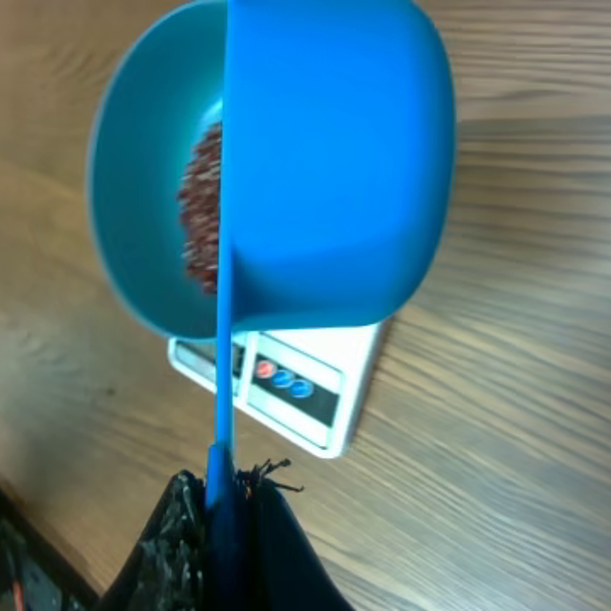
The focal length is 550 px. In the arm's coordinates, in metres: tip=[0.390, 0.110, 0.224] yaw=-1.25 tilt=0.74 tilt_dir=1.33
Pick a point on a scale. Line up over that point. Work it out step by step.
Scale: at (302, 370)
Where the gripper would land: (520, 351)
Offset right in the image ≈ -0.118 m
Offset up in the image ≈ -0.022 m
Image right, in the arm's axes = (cos(yaw), sin(yaw)) = (cos(-1.25), sin(-1.25)) = (0.315, -0.949)
Image up, in the arm's axes = (-sin(yaw), cos(yaw)) = (0.949, 0.315)
Move = offset right * image right + offset up * image up = -0.118 * (0.315, -0.949) + (-0.022) * (0.949, 0.315) = (-0.058, 0.105) m
Target = tip + move = (0.390, 0.110) + (-0.058, 0.105) = (0.332, 0.215) m
Distance to move = sqrt((-0.058)^2 + 0.105^2) = 0.120 m
Already lined up (within 0.02 m)? 0.120 >= 0.02, so no
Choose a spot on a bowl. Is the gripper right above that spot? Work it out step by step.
Bowl: at (160, 111)
Where the gripper would land: (520, 351)
Offset right in the image ≈ -0.189 m
Offset up in the image ≈ 0.135 m
Image right, in the arm's axes = (cos(yaw), sin(yaw)) = (cos(-1.25), sin(-1.25)) = (0.315, -0.949)
Image up, in the arm's axes = (-sin(yaw), cos(yaw)) = (0.949, 0.315)
Move = offset right * image right + offset up * image up = -0.189 * (0.315, -0.949) + 0.135 * (0.949, 0.315) = (0.069, 0.222) m
Target = tip + move = (0.390, 0.110) + (0.069, 0.222) = (0.459, 0.332) m
Distance to move = sqrt(0.069^2 + 0.222^2) = 0.232 m
Lined up (within 0.02 m)? 0.232 >= 0.02, so no
